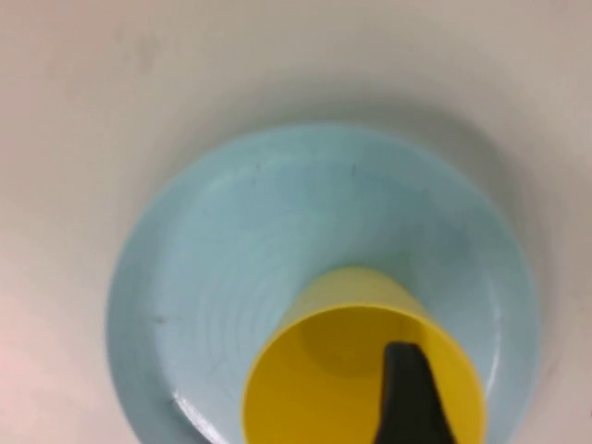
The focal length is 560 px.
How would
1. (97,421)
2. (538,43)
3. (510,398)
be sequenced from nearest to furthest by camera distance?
(538,43), (510,398), (97,421)

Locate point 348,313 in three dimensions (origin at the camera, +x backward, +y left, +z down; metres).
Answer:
(-0.268, -0.029, 0.041)

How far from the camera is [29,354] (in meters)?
0.300

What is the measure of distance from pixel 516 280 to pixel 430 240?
0.042m

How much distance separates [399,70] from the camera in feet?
0.801

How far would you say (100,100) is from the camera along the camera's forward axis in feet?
0.856

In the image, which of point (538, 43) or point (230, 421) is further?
point (230, 421)

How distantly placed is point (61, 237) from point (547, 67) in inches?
9.39

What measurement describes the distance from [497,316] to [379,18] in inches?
5.66

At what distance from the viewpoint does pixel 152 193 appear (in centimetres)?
26.8

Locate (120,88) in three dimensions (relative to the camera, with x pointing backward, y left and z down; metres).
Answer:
(-0.258, 0.077, -0.064)

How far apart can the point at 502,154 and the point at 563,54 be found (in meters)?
0.047

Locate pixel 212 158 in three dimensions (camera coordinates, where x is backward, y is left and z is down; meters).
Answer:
(-0.260, 0.035, -0.033)

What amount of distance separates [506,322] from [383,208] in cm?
7.8

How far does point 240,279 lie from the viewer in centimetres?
27.0

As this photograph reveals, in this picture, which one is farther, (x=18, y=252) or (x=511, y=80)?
(x=18, y=252)

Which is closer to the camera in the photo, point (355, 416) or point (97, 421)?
point (355, 416)

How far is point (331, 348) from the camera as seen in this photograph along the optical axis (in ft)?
0.894

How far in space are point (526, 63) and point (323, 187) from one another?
0.101 metres

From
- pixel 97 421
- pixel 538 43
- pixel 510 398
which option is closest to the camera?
pixel 538 43

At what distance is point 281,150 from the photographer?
25.4 centimetres

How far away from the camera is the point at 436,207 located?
0.251 m

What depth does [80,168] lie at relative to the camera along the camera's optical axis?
0.271 meters
